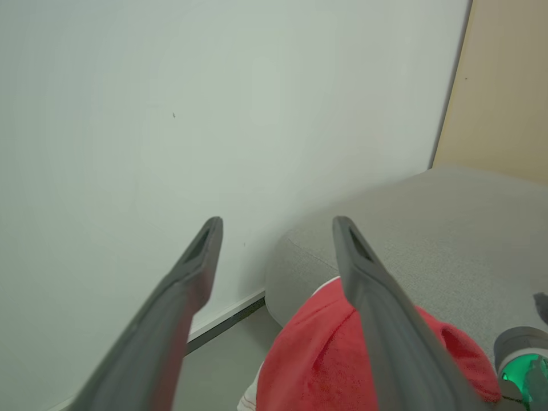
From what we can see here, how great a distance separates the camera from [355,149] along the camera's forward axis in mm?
998

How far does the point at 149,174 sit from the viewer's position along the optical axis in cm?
53.1

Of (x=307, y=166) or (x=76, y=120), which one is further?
(x=307, y=166)

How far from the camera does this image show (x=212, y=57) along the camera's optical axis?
55.5 centimetres

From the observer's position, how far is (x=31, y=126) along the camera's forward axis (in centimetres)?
39.1

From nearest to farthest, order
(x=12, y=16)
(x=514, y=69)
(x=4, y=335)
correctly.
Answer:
(x=12, y=16) → (x=4, y=335) → (x=514, y=69)

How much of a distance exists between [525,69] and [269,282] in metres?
1.382

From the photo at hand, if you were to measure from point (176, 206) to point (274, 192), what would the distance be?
289mm

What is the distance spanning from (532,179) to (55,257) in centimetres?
168.1

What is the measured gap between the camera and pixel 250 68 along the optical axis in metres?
0.621

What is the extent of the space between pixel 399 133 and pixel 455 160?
43.0cm

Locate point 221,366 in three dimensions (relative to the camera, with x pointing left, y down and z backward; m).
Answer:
(0.136, 0.417, -0.691)

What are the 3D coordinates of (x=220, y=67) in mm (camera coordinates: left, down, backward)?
(108, -282, -572)

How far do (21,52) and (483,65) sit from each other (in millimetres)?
1609

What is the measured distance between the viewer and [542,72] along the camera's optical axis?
1.083 m

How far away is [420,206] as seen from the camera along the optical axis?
2.578 feet

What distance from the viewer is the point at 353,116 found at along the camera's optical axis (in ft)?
3.060

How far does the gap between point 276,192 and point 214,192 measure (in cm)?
20.3

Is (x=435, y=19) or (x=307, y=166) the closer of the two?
(x=307, y=166)

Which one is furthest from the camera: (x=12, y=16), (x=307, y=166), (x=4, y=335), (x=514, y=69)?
(x=514, y=69)

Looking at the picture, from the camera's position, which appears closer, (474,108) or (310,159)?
(310,159)

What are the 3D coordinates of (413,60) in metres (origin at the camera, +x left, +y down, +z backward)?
(-0.562, -0.586, -1.114)

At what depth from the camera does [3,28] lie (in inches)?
13.56
